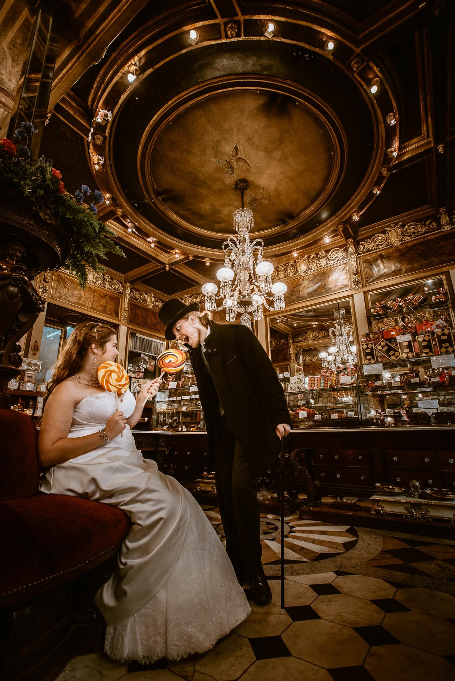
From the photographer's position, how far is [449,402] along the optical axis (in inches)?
159

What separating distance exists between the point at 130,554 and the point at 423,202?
6.87 metres

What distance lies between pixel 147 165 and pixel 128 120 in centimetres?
71

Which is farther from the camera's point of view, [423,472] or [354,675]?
[423,472]

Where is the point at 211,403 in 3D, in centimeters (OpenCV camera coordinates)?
(-12, 45, 217)

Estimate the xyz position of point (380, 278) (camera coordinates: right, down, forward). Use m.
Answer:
(3.02, -1.24, 6.05)

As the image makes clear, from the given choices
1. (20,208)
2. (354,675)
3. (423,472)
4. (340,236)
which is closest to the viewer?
(354,675)

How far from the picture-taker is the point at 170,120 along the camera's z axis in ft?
14.3

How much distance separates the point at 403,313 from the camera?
17.9 ft

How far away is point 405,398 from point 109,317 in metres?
6.38

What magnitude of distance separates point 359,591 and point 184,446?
3786mm

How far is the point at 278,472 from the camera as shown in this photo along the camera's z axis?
401cm

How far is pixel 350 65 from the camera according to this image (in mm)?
3609

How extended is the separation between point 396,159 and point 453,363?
3.20m

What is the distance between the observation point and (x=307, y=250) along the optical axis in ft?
23.0

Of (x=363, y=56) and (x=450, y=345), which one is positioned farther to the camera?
(x=450, y=345)

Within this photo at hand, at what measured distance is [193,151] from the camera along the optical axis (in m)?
4.85

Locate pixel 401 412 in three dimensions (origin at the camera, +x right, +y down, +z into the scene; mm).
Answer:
(2523, 1044, 4434)

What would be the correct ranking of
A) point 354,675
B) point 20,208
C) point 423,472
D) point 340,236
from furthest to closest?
point 340,236 → point 423,472 → point 20,208 → point 354,675

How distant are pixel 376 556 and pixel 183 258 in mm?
6391

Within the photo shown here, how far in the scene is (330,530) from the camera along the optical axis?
10.1ft

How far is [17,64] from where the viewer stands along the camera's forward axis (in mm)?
3508

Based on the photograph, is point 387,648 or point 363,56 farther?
point 363,56
